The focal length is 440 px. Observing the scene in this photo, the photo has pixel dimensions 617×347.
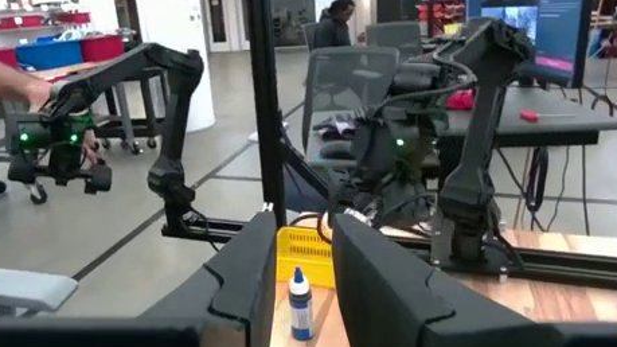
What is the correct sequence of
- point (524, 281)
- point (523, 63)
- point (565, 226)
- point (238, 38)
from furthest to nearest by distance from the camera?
point (238, 38), point (565, 226), point (524, 281), point (523, 63)

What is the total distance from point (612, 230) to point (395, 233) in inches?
91.89

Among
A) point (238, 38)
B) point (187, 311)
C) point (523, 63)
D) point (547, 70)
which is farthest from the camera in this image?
point (238, 38)

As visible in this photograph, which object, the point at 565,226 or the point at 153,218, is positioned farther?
the point at 153,218

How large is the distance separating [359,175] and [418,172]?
81 mm

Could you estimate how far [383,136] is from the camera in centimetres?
56.5

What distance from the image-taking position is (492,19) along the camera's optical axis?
0.673m

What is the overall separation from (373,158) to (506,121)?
0.747 meters

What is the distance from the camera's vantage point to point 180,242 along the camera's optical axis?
265.0 centimetres

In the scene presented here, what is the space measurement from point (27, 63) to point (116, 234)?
4.634 feet

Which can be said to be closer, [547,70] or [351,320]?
[351,320]

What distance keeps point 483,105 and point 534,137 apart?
1.656ft

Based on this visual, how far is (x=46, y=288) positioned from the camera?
82.0 cm

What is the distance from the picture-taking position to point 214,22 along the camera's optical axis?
5.066 meters

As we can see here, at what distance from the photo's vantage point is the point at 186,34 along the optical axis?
3963 mm

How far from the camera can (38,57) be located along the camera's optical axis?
292.7 cm

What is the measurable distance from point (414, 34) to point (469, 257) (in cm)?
223.4

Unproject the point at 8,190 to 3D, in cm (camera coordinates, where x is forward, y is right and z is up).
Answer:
(347.2, -256.7, -14.8)

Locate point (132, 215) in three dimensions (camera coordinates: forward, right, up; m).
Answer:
(2.993, -1.254, -0.302)

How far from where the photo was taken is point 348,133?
4.417 feet

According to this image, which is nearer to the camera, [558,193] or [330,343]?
[330,343]

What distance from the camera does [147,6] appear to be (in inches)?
148.67

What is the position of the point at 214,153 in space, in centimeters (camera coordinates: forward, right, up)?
(390.4, -86.4, 17.8)
